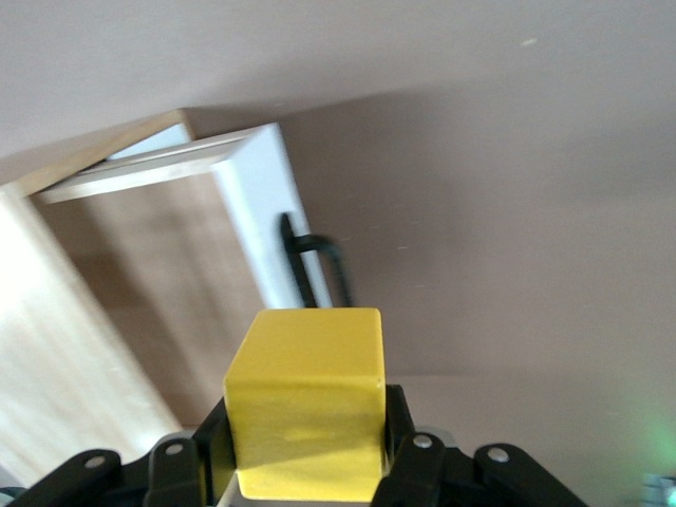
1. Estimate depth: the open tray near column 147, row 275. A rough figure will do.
About 13 in.
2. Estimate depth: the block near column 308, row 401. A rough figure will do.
About 5 in.
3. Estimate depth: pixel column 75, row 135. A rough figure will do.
About 18 in.
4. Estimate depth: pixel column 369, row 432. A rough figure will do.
About 5 in.
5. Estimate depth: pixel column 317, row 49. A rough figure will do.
About 14 in.
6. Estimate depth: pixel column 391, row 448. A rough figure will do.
About 5 in.
